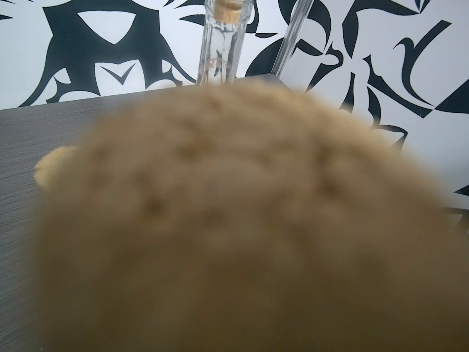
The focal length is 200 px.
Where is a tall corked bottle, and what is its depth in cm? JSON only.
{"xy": [227, 13], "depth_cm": 11.7}
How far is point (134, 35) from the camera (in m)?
0.48
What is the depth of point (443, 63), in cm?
44.6
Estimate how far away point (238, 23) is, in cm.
12.2
